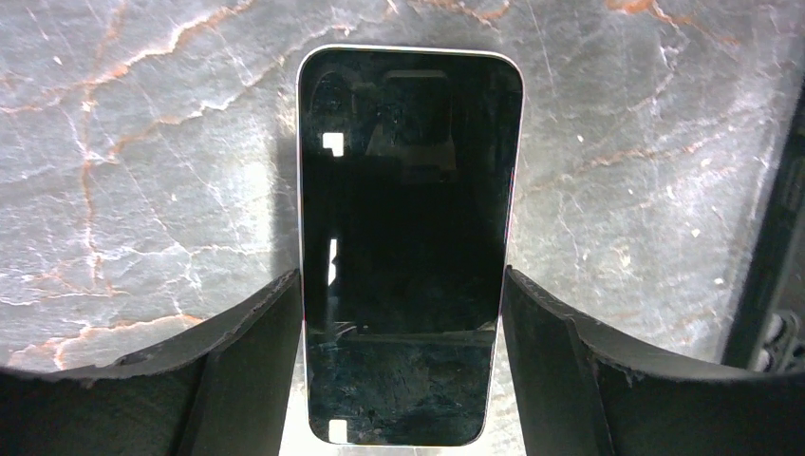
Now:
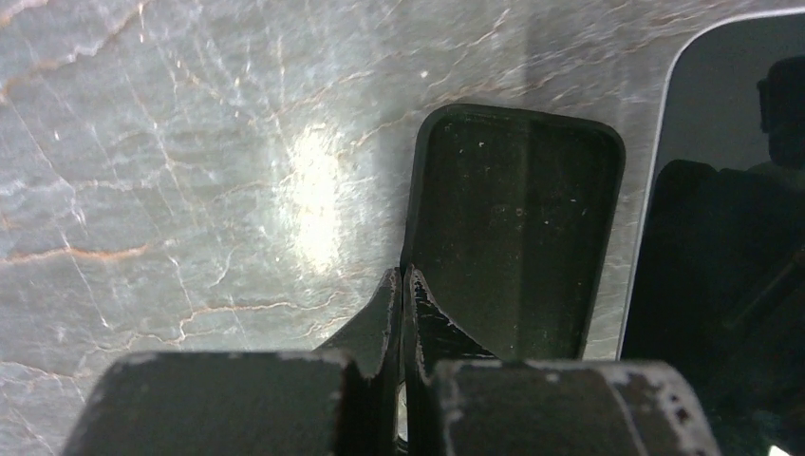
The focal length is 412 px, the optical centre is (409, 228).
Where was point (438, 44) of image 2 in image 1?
[598, 108]
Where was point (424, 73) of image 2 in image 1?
[581, 137]
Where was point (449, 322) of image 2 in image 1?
on the gripper
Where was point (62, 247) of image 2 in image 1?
[172, 313]
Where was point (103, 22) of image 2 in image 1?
[237, 74]
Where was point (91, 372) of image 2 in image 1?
hidden
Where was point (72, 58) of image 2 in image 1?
[197, 113]
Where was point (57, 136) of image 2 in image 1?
[174, 197]
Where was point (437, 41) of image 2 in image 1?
[597, 105]
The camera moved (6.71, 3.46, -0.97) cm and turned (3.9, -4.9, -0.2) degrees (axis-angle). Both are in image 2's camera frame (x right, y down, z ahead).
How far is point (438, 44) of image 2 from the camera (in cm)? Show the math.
In image 1: (598, 108)
Lens distortion: small
With the camera's turn undone = (598, 108) rotated by (-3.9, 4.9, 0.2) degrees = (639, 134)
Parallax in x = 639 - 438 = 201 px
Pixels from centre = 639 - 409 = 230 px
Depth = (focal length * move right - pixels from centre * move ahead) / parallax = (412 * 6.71 - 230 * (-0.97)) / 201 = (2764.52 - (-223.1)) / 201 = 2987.62 / 201 = 14.9 cm
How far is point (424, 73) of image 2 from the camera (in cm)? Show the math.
In image 1: (581, 137)
Lens distortion: small
With the camera's turn undone = (581, 137) rotated by (-3.9, 4.9, 0.2) degrees = (622, 164)
Parallax in x = 622 - 424 = 198 px
Pixels from centre = 622 - 409 = 213 px
Depth = (focal length * move right - pixels from centre * move ahead) / parallax = (412 * 6.71 - 213 * (-0.97)) / 198 = (2764.52 - (-206.61)) / 198 = 2971.13 / 198 = 15.0 cm
